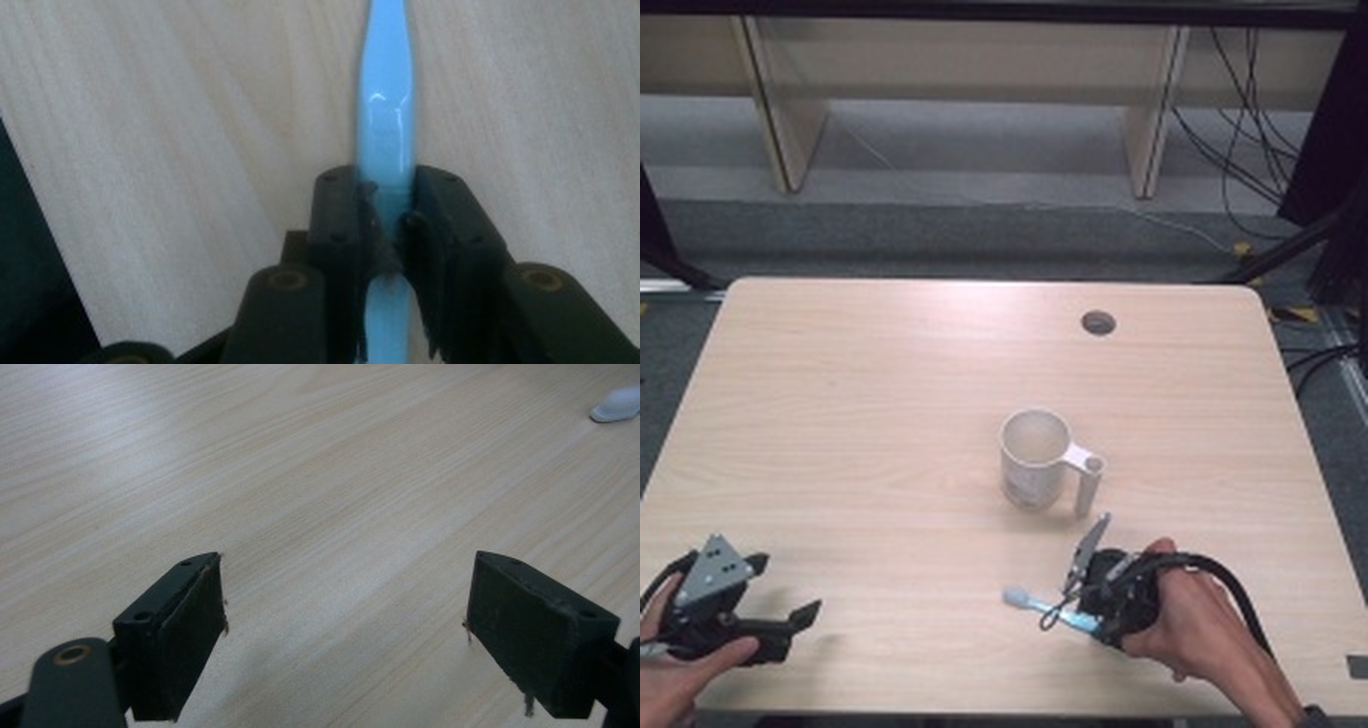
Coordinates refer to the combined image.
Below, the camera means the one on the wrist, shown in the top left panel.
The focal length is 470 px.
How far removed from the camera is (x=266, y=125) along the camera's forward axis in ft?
0.369

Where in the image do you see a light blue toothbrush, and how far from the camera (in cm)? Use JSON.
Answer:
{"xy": [386, 75], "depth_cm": 10.7}

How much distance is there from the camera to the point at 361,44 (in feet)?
0.356

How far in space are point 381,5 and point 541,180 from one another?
0.056 meters

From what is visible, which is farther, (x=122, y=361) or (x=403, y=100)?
(x=403, y=100)

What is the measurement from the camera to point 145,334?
0.123m

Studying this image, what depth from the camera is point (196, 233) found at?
118 millimetres

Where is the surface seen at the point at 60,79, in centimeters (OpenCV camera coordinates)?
(-6.1, -2.4, 11.4)

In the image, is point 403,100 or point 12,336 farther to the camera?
point 12,336

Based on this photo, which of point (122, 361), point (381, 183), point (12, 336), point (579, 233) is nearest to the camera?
point (122, 361)

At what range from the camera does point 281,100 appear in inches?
4.39

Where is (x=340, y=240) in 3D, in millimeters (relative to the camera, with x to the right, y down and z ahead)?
(3, 9, 73)

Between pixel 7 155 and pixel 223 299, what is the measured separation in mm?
147

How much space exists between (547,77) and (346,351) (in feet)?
0.254

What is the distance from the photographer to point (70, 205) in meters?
0.119

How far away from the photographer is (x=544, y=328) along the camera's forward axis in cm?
5.8

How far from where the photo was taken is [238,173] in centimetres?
11.5

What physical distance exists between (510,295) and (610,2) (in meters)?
0.079
